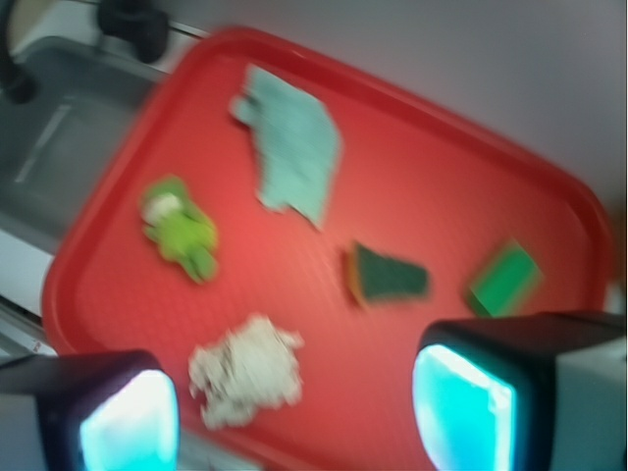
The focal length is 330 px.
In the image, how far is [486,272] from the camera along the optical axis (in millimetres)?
245

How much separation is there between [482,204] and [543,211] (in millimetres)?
60

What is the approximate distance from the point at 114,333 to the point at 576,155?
0.410m

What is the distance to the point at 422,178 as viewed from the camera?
0.866 ft

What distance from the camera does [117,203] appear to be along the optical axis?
236 mm

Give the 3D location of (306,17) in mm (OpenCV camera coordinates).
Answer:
(7, -196, 275)

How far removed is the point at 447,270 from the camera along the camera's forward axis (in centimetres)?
25.0

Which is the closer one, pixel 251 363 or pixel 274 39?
pixel 251 363

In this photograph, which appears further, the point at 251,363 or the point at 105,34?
the point at 105,34

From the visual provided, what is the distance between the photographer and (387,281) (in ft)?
0.708

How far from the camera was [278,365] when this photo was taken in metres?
0.200

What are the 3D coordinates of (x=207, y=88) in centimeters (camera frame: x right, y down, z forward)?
(-7.5, -12.5, 26.3)

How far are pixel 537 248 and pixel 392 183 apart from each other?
136 millimetres

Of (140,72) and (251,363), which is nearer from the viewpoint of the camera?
(251,363)

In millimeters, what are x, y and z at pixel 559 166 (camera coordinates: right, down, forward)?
(231, -65, 269)

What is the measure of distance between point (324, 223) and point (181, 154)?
0.406 feet

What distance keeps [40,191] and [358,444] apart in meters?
0.305

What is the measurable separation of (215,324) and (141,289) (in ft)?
0.191

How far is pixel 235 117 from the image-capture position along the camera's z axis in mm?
259

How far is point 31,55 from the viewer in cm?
26.1

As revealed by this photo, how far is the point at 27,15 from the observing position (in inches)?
10.50
